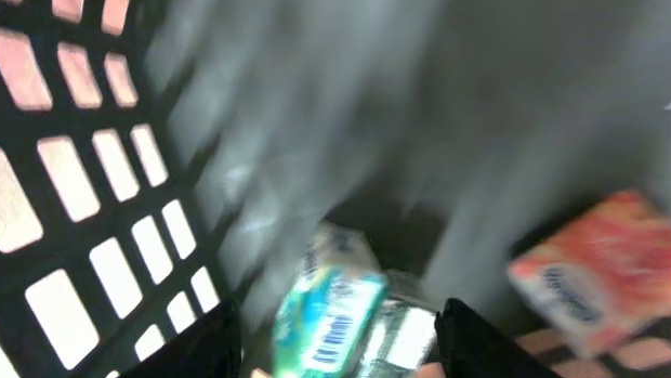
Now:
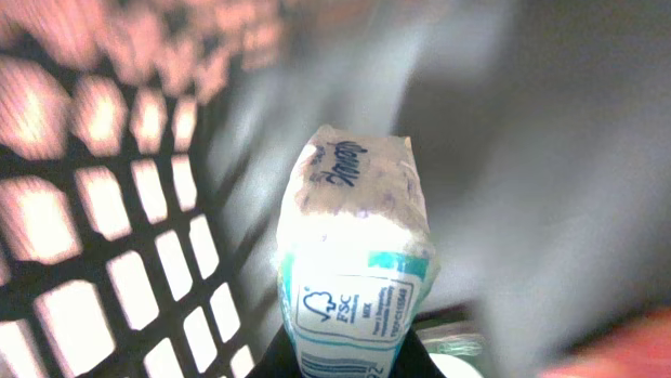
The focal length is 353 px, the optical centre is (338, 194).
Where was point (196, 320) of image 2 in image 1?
[149, 227]
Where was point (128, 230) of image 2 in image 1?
[50, 107]
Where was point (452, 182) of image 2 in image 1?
[424, 77]
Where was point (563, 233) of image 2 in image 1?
[533, 129]
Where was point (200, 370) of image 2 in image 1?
[158, 281]
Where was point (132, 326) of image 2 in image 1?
[67, 216]
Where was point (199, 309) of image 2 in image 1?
[152, 216]
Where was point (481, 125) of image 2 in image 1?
[452, 12]
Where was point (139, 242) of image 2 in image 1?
[67, 124]
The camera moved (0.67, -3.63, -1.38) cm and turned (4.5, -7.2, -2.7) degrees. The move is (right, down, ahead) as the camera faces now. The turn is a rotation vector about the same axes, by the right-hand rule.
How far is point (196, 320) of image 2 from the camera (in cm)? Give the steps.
In image 1: (149, 227)
Lens distortion: small
Without the rotation = (149, 227) rotated by (-4.5, 7.2, 2.7) degrees = (199, 245)
Parallax in y = 245 - 320 = -75 px
Pixels from centre = 245 - 194 = 51 px
Depth = (focal length * move down - pixels from centre * move ahead) / parallax = (353 * (-3.63) - 51 * (-1.38)) / (-75) = (-1281.39 - (-70.38)) / (-75) = -1211.01 / (-75) = 16.1 cm
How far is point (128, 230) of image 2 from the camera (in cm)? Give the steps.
In image 1: (50, 107)
Lens distortion: small
Without the rotation = (50, 107) rotated by (-4.5, 7.2, 2.7) degrees = (124, 131)
Parallax in y = 131 - 230 = -99 px
Pixels from centre = 131 - 194 = -63 px
Depth = (focal length * move down - pixels from centre * move ahead) / parallax = (353 * (-3.63) - (-63) * (-1.38)) / (-99) = (-1281.39 - 86.94) / (-99) = -1368.33 / (-99) = 13.8 cm
